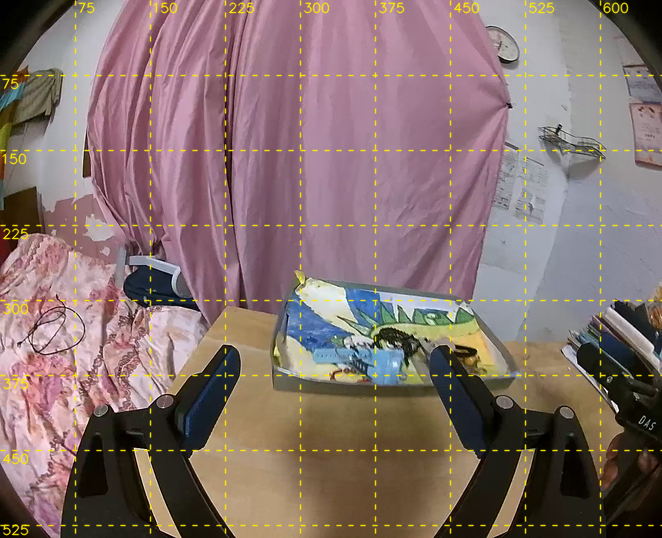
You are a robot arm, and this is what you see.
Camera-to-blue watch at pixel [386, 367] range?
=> 27.3 centimetres
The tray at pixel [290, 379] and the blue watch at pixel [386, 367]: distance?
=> 10.8 centimetres
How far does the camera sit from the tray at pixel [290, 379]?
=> 25.6 centimetres
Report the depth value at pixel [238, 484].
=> 15.4 centimetres
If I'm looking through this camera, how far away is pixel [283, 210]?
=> 85.4 centimetres
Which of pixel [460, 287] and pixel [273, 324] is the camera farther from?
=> pixel [460, 287]
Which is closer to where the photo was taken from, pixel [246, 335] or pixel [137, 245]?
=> pixel [246, 335]
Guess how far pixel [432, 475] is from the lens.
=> 18.1 centimetres
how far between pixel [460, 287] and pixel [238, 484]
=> 96.1 centimetres
